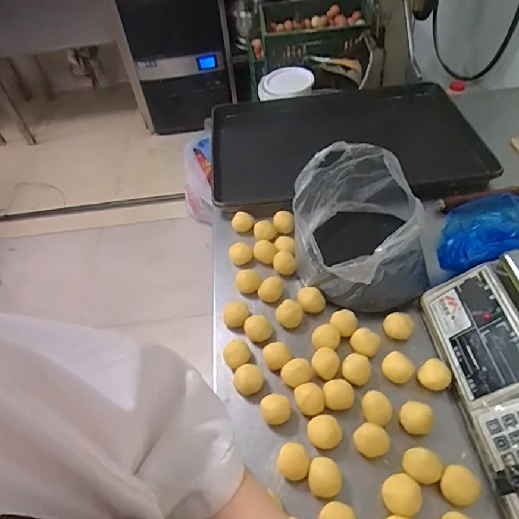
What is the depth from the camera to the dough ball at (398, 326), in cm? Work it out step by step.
Opposite edges: (382, 326), (413, 326)
True span parallel to the image plane: about 4.9 cm
Span in the image = 413 - 382 = 31 px
Focal length: about 410 px
Depth = focal length * true span / span in the image = 410 * 4.9 / 31 = 64.8 cm
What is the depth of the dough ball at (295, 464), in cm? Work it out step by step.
Opposite edges: (293, 441), (293, 481)
True span parallel to the image plane: about 5.2 cm
Span in the image = 481 - 441 = 40 px
Depth = focal length * true span / span in the image = 410 * 5.2 / 40 = 53.3 cm
